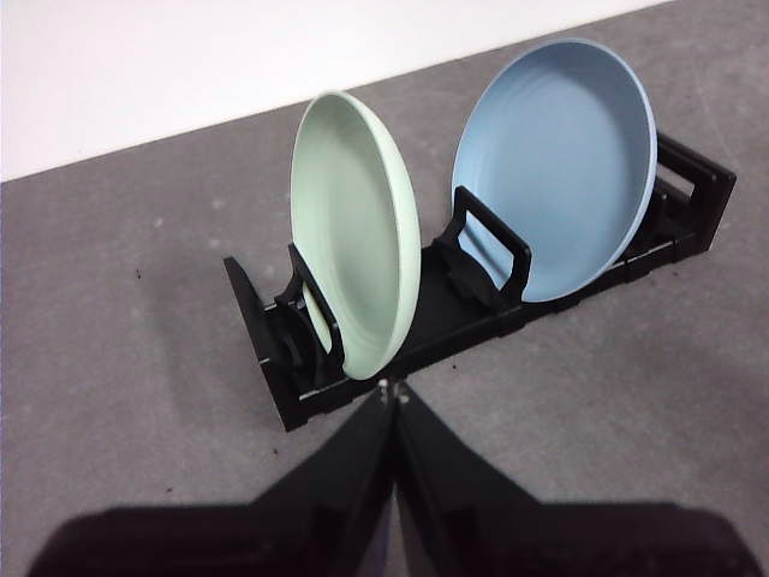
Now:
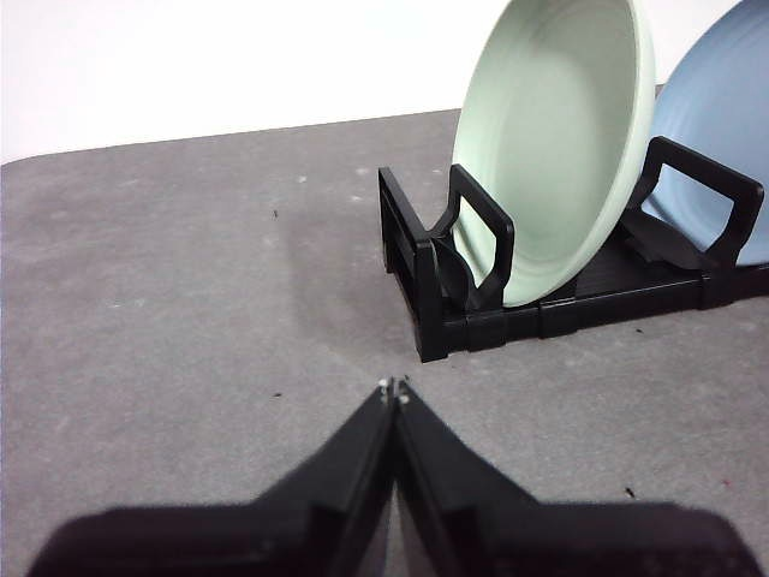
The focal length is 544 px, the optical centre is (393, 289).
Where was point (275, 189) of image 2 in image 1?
[134, 240]
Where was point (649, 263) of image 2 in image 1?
[463, 299]
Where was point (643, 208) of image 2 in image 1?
[459, 242]
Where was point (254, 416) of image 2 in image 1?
hidden
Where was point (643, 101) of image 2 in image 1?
[408, 253]
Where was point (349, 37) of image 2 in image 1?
[178, 49]
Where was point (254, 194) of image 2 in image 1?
[113, 249]
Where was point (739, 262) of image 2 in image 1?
[523, 299]
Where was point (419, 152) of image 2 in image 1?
[271, 170]
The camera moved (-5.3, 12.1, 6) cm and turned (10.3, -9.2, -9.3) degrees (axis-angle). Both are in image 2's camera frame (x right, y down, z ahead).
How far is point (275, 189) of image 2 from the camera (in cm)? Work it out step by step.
Same point in image 1: (134, 240)
Lens distortion: small
Without the rotation = (134, 240) rotated by (-10.3, 9.2, 9.3) degrees = (238, 306)
Disparity in y = 306 − 189 = 117 px
Pixels from centre = 306 − 289 = 17 px
Depth = (focal length × move down − pixels from centre × move ahead) ÷ disparity = (544 × 12.1 − 17 × 6) ÷ 117 = (6582.4 − 102) ÷ 117 = 6480.4 ÷ 117 = 55.4 cm
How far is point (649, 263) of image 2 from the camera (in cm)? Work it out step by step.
Same point in image 1: (463, 299)
Lens distortion: small
Without the rotation = (463, 299) rotated by (-10.3, 9.2, 9.3) degrees = (546, 419)
Disparity in y = 419 − 263 = 156 px
Pixels from centre = 419 − 289 = 130 px
Depth = (focal length × move down − pixels from centre × move ahead) ÷ disparity = (544 × 12.1 − 130 × 6) ÷ 156 = (6582.4 − 780) ÷ 156 = 5802.4 ÷ 156 = 37.2 cm
